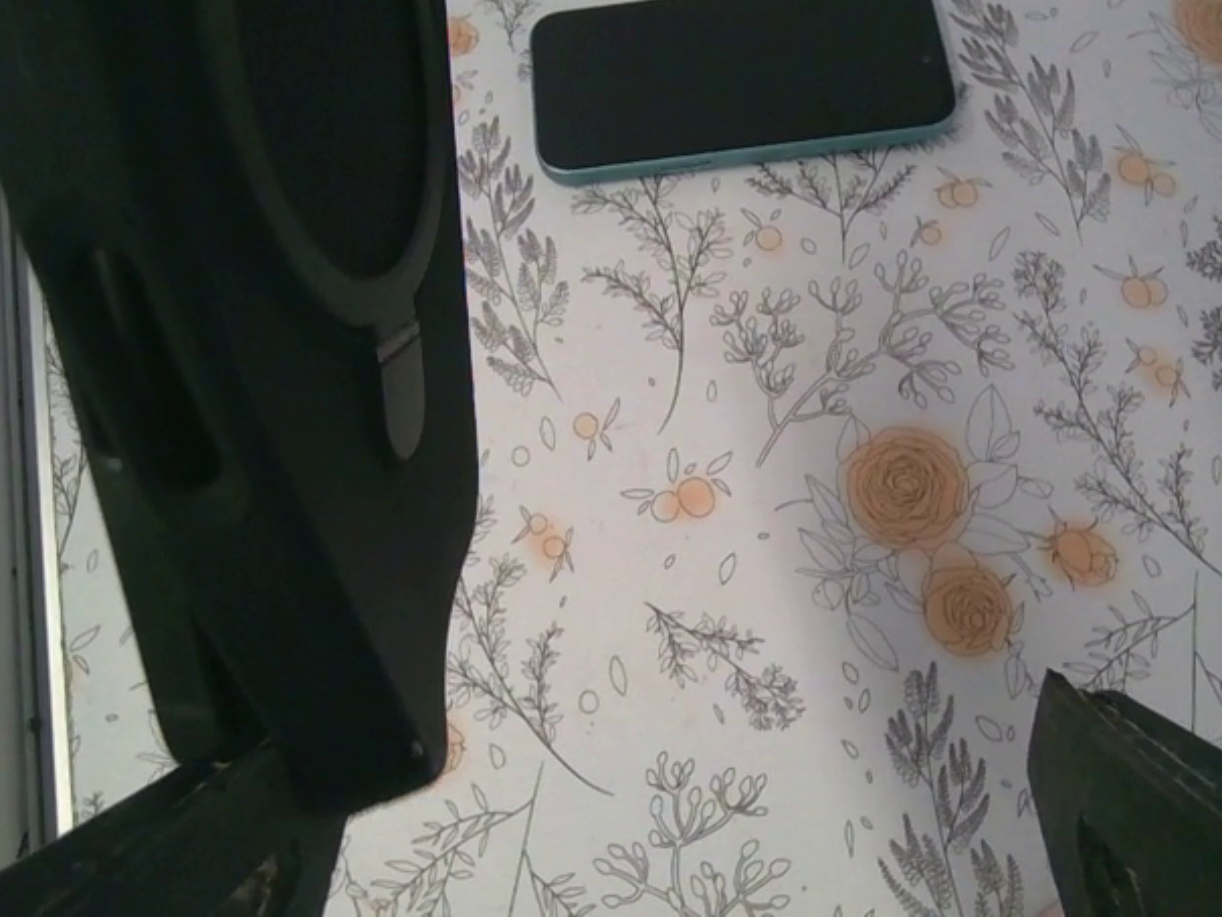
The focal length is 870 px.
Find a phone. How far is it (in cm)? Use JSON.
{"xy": [782, 69], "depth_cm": 30.7}
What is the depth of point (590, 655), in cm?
25.9
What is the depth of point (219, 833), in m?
0.07
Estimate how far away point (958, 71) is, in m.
0.31
